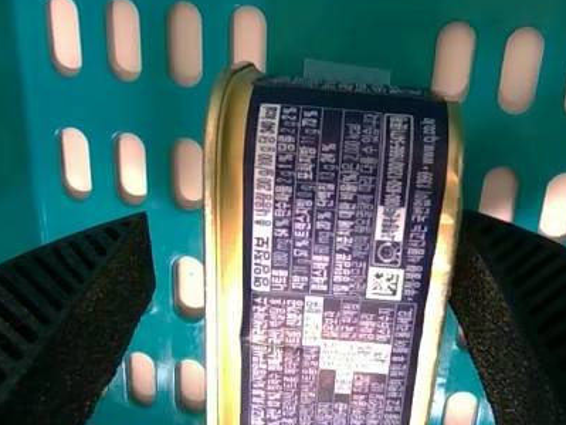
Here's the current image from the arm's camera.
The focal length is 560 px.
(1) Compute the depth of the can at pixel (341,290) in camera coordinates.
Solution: Approximately 11.7 cm
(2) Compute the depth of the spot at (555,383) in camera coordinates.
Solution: Approximately 7.7 cm
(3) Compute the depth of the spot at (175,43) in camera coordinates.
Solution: Approximately 16.3 cm
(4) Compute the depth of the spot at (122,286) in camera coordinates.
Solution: Approximately 12.4 cm
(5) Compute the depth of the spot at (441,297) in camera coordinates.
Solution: Approximately 11.6 cm
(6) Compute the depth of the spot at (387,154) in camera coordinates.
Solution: Approximately 10.9 cm
